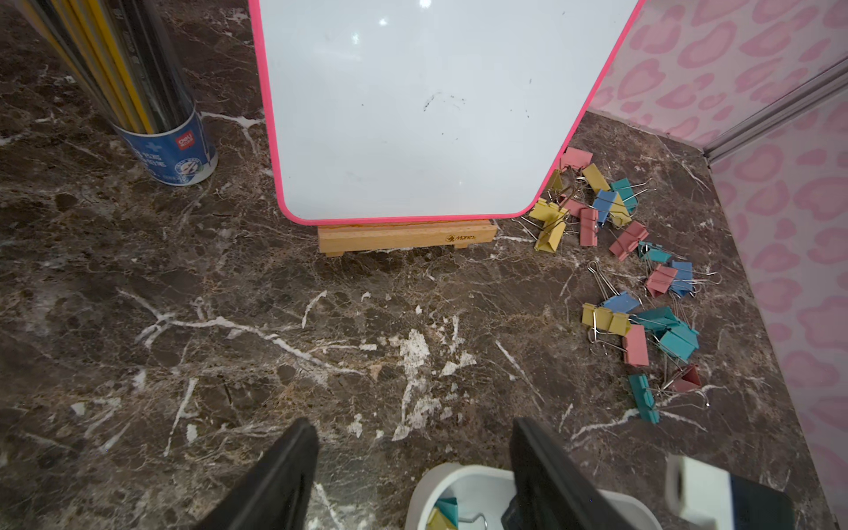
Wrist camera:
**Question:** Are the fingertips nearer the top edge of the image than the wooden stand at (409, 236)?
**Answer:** No.

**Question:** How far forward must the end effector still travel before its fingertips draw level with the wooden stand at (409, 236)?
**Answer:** 8.3 inches.

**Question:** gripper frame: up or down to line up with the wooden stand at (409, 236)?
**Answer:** Down.

